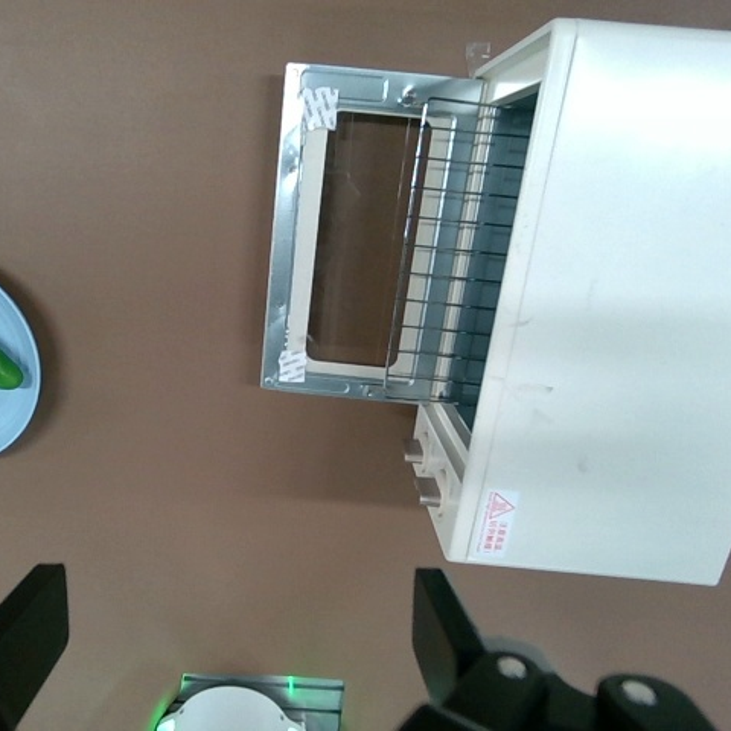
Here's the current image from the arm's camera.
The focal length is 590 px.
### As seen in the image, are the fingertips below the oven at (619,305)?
yes

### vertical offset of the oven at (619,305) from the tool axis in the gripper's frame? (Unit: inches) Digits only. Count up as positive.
2.5

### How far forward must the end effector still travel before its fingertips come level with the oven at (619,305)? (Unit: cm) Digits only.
21.7

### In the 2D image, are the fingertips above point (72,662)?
yes

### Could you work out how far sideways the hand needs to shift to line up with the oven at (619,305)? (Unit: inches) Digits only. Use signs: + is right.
8.4

